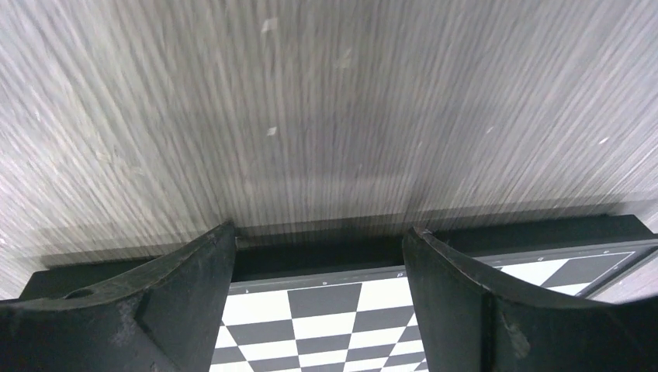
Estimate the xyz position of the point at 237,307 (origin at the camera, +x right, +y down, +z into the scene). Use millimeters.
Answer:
(-45, 61, 174)

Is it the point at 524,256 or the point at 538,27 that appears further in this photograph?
the point at 524,256

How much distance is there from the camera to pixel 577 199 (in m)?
0.164

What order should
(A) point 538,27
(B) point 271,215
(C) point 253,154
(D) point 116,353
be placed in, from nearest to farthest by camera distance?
1. (D) point 116,353
2. (A) point 538,27
3. (C) point 253,154
4. (B) point 271,215

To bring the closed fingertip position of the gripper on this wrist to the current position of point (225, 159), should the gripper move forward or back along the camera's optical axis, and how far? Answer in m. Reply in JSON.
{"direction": "back", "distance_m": 0.031}

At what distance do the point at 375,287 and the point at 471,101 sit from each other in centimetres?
10.4

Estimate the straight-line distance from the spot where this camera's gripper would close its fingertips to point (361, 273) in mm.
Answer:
32

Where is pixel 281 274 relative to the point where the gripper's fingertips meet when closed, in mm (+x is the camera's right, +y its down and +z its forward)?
(-17, 21, 7)

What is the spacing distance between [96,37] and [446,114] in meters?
0.103

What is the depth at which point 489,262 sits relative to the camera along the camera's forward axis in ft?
0.546

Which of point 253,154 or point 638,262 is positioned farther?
point 638,262

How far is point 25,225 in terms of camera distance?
0.439 feet

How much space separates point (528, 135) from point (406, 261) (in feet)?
0.222

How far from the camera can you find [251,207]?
0.141m

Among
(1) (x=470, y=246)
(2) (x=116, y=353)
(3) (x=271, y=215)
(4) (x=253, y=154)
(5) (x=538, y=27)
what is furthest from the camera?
(1) (x=470, y=246)

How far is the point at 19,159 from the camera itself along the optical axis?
108 mm

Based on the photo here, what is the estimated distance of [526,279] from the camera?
18.7 centimetres

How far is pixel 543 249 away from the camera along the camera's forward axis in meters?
0.164

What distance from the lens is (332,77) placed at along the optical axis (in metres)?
0.098

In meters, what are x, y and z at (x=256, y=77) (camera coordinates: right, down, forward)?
(-0.019, -0.032, 0.096)

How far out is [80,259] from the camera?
157mm

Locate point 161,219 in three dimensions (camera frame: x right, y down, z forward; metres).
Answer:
(-0.069, 0.012, 0.140)

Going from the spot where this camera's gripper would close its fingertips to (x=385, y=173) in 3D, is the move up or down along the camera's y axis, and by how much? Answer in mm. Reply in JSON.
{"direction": "up", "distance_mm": 24}

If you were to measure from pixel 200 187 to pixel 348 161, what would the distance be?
5.7 cm
